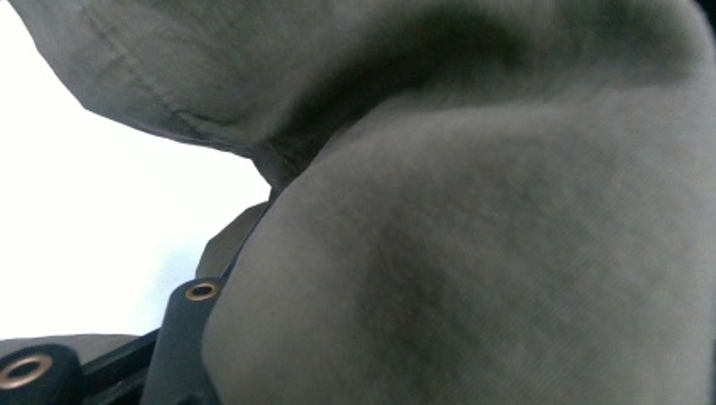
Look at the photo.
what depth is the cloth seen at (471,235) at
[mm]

62 mm.

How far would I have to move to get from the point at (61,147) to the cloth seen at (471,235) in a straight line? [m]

0.284 m.

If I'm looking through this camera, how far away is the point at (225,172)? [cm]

25.4 cm.

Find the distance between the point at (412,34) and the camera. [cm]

7.8 cm.

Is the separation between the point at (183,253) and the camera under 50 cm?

Yes.

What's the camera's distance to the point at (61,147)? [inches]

9.5 in.

